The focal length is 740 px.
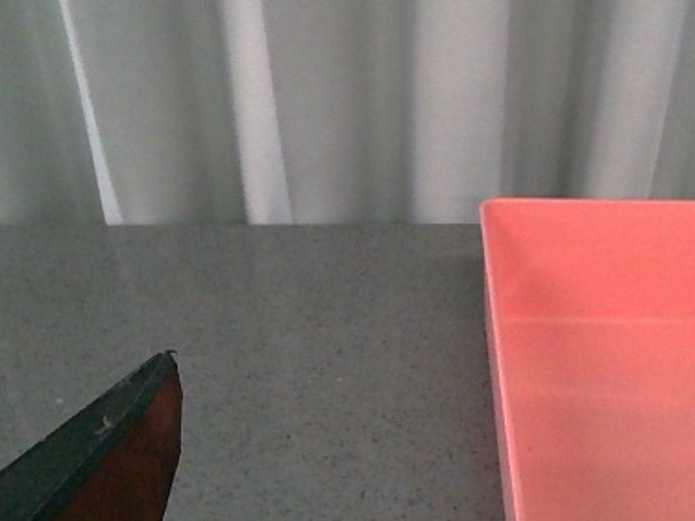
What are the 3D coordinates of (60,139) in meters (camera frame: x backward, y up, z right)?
(-0.747, 0.121, -0.283)

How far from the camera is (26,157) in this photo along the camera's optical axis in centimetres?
75.1

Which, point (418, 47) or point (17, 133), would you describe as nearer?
point (418, 47)

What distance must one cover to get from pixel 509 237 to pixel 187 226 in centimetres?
34.2

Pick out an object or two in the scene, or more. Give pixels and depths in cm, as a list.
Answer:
- bin (670, 407): 48.9 cm

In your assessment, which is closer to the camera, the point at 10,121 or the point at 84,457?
the point at 84,457

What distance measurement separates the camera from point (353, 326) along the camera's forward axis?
59.0 cm

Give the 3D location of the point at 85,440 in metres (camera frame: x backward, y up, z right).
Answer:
(-0.084, -0.020, -0.028)

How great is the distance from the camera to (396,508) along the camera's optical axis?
17.34 inches

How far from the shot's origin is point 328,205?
736mm

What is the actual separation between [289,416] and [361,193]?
29.4 centimetres

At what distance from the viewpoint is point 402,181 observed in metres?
0.73

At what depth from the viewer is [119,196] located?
0.73m

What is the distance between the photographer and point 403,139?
70.2 centimetres

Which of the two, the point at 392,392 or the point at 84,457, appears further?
the point at 392,392

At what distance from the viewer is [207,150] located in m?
0.74

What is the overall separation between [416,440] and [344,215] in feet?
1.04

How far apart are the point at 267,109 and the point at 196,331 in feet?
0.68
